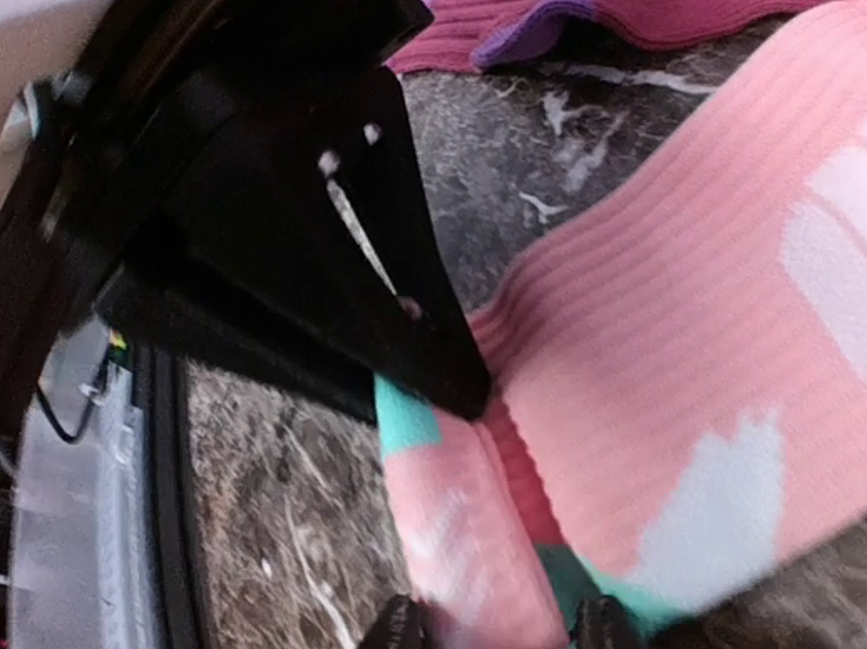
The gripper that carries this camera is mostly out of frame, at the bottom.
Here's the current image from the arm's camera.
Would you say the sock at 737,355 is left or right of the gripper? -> Right
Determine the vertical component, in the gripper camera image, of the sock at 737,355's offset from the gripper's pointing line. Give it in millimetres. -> Up 43mm
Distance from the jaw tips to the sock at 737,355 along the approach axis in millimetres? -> 20mm
